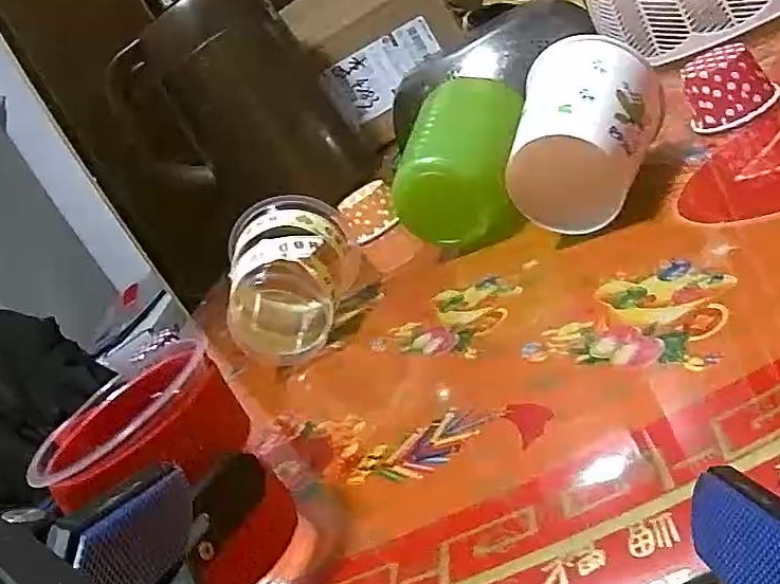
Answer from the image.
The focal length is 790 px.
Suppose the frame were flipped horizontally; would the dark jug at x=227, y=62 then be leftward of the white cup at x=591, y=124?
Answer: No.
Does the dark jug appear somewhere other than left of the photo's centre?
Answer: No.
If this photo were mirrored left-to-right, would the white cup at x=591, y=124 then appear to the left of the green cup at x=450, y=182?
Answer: Yes.
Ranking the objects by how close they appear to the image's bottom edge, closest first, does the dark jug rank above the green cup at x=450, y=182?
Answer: No.
